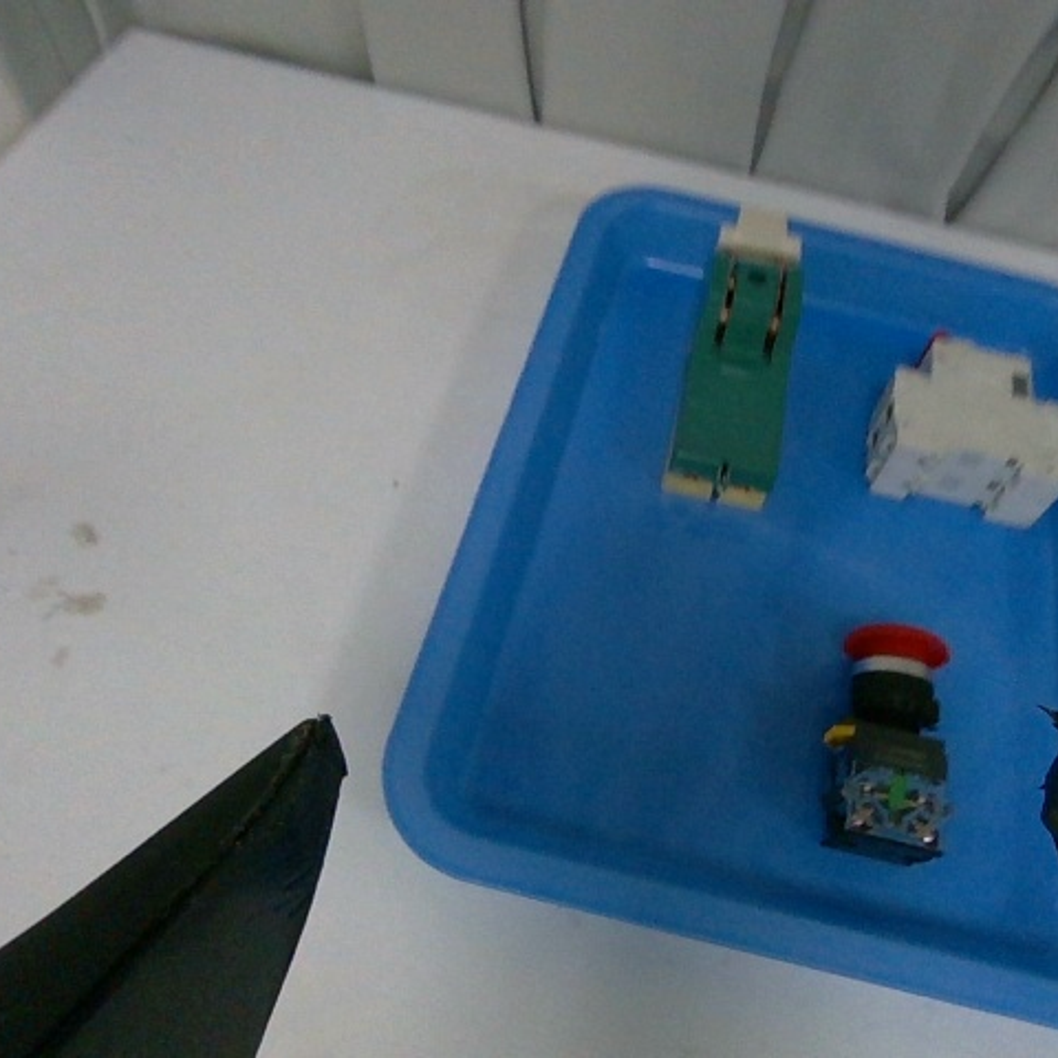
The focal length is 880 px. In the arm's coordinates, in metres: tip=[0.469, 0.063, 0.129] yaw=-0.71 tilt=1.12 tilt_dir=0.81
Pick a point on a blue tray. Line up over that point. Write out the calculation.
Blue tray: pixel (563, 728)
Spot straight below the gripper: (558, 985)
Gap right in the image ~ -0.002 m
Gap up in the image ~ 0.083 m
Image right, in the arm's axes = (cos(yaw), sin(yaw)) = (cos(-0.71), sin(-0.71)) = (0.758, -0.652)
Image up, in the arm's axes = (-sin(yaw), cos(yaw)) = (0.652, 0.758)
Move = gap right * image right + gap up * image up = -0.002 * (0.758, -0.652) + 0.083 * (0.652, 0.758) = (0.053, 0.064) m
Target = tip + move = (0.469, 0.063) + (0.053, 0.064) = (0.522, 0.127) m
Length of the move = sqrt(0.053**2 + 0.064**2) = 0.083 m
Already lined up (within 0.02 m)? 0.083 >= 0.02, so no
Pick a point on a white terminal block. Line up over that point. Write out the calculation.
White terminal block: pixel (970, 430)
Spot straight below the gripper: (558, 985)
Gap right in the image ~ 0.158 m
Gap up in the image ~ 0.200 m
Image right, in the arm's axes = (cos(yaw), sin(yaw)) = (cos(-0.71), sin(-0.71)) = (0.758, -0.652)
Image up, in the arm's axes = (-sin(yaw), cos(yaw)) = (0.652, 0.758)
Move = gap right * image right + gap up * image up = 0.158 * (0.758, -0.652) + 0.200 * (0.652, 0.758) = (0.250, 0.049) m
Target = tip + move = (0.469, 0.063) + (0.250, 0.049) = (0.719, 0.112) m
Length of the move = sqrt(0.250**2 + 0.049**2) = 0.255 m
Already lined up (within 0.02 m)? 0.255 >= 0.02, so no
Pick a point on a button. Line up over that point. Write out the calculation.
Button: pixel (891, 739)
Spot straight below the gripper: (558, 985)
Gap right in the image ~ 0.105 m
Gap up in the image ~ 0.070 m
Image right, in the arm's axes = (cos(yaw), sin(yaw)) = (cos(-0.71), sin(-0.71)) = (0.758, -0.652)
Image up, in the arm's axes = (-sin(yaw), cos(yaw)) = (0.652, 0.758)
Move = gap right * image right + gap up * image up = 0.105 * (0.758, -0.652) + 0.070 * (0.652, 0.758) = (0.125, -0.015) m
Target = tip + move = (0.469, 0.063) + (0.125, -0.015) = (0.594, 0.048) m
Length of the move = sqrt(0.125**2 + (-0.015)**2) = 0.126 m
Already lined up (within 0.02 m)? 0.126 >= 0.02, so no
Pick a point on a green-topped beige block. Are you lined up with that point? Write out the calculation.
Green-topped beige block: pixel (741, 362)
Spot straight below the gripper: (558, 985)
Gap right in the image ~ 0.066 m
Gap up in the image ~ 0.232 m
Image right, in the arm's axes = (cos(yaw), sin(yaw)) = (cos(-0.71), sin(-0.71)) = (0.758, -0.652)
Image up, in the arm's axes = (-sin(yaw), cos(yaw)) = (0.652, 0.758)
Move = gap right * image right + gap up * image up = 0.066 * (0.758, -0.652) + 0.232 * (0.652, 0.758) = (0.201, 0.133) m
Target = tip + move = (0.469, 0.063) + (0.201, 0.133) = (0.670, 0.196) m
Length of the move = sqrt(0.201**2 + 0.133**2) = 0.241 m
Lined up (within 0.02 m)? 0.241 >= 0.02, so no
